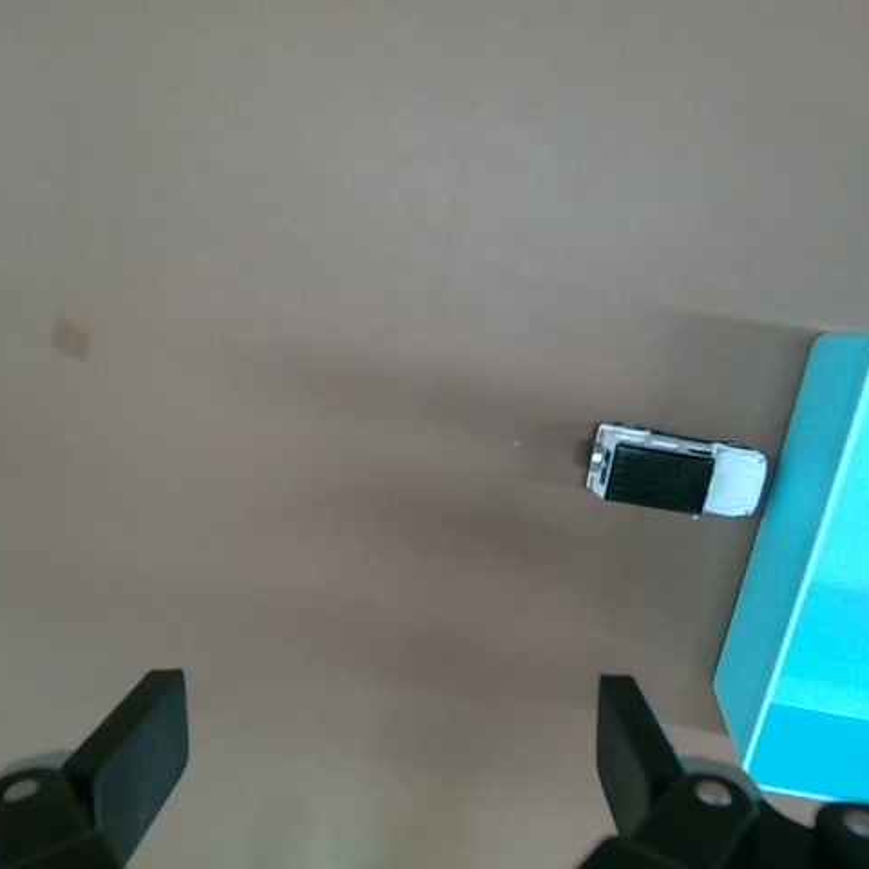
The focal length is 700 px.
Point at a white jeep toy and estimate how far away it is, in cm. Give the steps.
Pixel: (678, 473)
Edges: (588, 458), (765, 489)
Span in pixels = √((765 − 588)² + (489 − 458)²) = 180 px
Real span ≈ 12.9 cm
Distance = focal length × real span / span in pixels = 700 × 12.9 / 180 = 50.2 cm
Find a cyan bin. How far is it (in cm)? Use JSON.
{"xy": [804, 525], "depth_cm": 45.4}
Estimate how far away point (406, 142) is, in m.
0.488
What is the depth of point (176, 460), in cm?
54.9
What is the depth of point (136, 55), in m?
0.484
